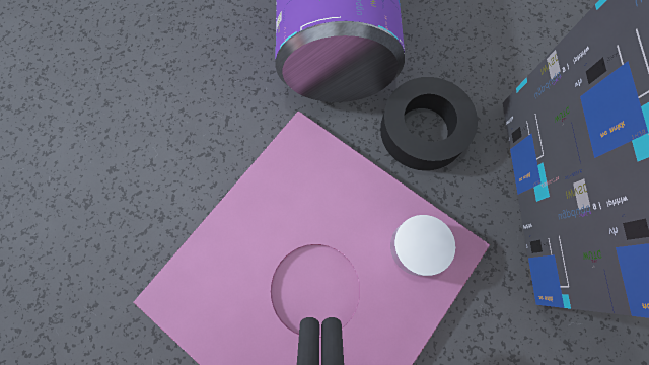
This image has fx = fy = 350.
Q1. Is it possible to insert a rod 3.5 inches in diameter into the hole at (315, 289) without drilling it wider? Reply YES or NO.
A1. NO

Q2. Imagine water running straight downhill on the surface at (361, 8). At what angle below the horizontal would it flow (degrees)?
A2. 17

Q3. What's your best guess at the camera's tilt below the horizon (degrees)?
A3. 74

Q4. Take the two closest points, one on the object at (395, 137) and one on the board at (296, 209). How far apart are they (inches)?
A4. 0.5

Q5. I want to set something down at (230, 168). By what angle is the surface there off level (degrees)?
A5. 0

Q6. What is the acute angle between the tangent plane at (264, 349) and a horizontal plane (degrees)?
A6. 0

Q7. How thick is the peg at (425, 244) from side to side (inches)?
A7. 1.3

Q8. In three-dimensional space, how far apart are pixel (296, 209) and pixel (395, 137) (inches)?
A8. 2.9

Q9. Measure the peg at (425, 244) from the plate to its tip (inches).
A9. 0.6

